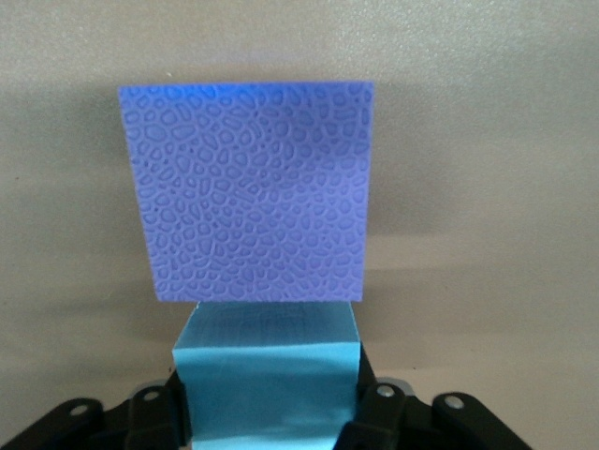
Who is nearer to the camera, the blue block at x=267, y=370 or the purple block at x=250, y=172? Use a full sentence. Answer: Of the blue block at x=267, y=370 and the purple block at x=250, y=172, the shallower in depth is the purple block.
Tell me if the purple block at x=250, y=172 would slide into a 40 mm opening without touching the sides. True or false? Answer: false
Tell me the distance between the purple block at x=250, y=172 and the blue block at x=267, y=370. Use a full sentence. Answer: The direct distance between the purple block at x=250, y=172 and the blue block at x=267, y=370 works out to 67 mm.
